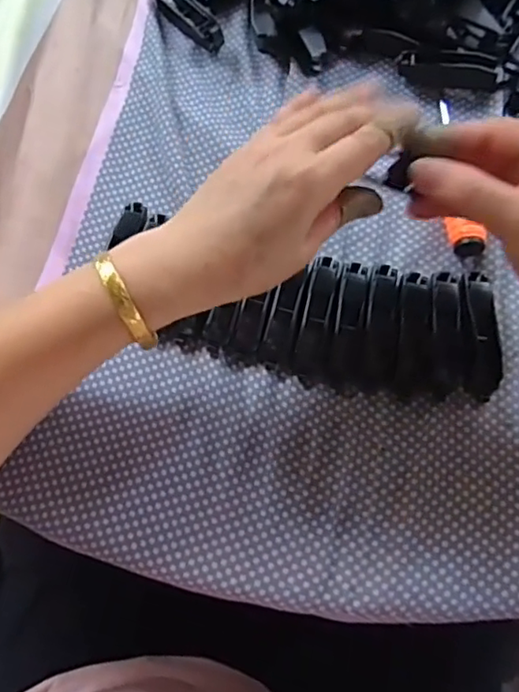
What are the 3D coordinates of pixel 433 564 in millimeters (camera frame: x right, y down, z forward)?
(89, 112, 336)

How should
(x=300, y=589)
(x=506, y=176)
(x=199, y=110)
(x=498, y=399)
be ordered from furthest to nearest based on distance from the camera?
1. (x=199, y=110)
2. (x=498, y=399)
3. (x=300, y=589)
4. (x=506, y=176)

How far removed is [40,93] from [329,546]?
0.36m

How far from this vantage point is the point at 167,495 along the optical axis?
1.104 ft

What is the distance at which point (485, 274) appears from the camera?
1.252ft

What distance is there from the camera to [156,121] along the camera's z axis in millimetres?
402

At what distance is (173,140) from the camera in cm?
39.9

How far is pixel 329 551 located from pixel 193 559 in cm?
7.2

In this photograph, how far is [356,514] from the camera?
0.34 metres

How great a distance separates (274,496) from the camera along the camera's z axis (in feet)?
1.11

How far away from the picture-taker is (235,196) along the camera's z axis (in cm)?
27.1

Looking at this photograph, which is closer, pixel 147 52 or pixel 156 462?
pixel 156 462

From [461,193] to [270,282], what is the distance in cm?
9.6

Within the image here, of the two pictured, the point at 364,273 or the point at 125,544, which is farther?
the point at 364,273

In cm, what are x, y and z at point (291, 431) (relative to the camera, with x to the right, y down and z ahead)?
(1.7, 4.8, 35.1)

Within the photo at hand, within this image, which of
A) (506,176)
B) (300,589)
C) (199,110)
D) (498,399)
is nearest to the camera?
(506,176)

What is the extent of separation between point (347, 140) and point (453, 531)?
21.2cm

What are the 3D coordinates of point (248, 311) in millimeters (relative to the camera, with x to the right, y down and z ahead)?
(-8, -21, 359)

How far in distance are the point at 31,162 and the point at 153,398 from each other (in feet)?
0.62

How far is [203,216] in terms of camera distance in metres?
0.27

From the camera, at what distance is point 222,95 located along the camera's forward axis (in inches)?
16.38

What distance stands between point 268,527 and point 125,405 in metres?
0.10

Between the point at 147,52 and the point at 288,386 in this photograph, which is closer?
the point at 288,386
